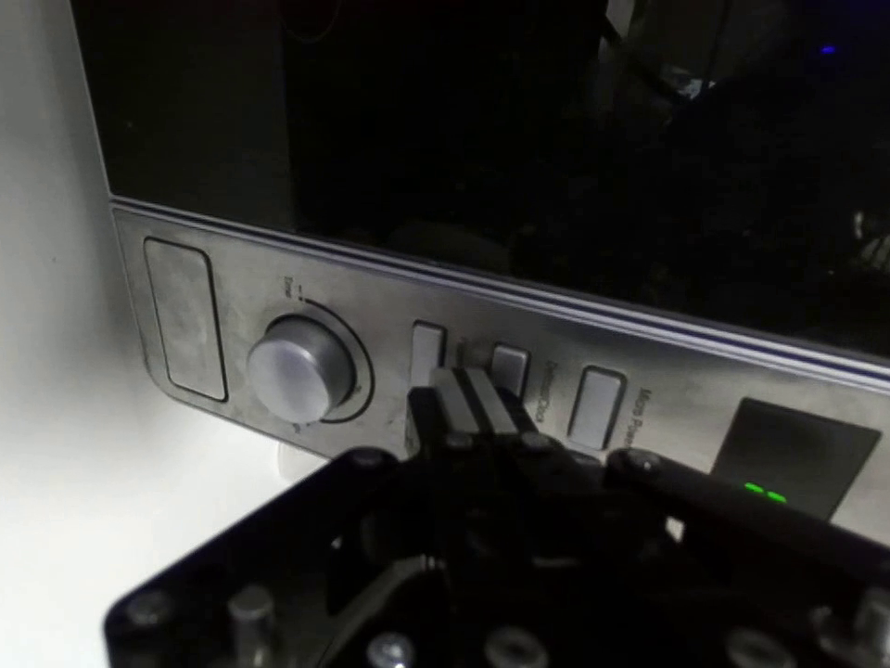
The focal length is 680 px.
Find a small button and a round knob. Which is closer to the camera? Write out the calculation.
Small button: at (599, 395), depth ≈ 15.2 cm
Round knob: at (298, 360), depth ≈ 18.5 cm
Depths: 15.2 < 18.5
Closer: small button
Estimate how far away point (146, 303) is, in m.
0.223
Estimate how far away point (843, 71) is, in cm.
10.5
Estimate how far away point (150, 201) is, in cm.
19.8
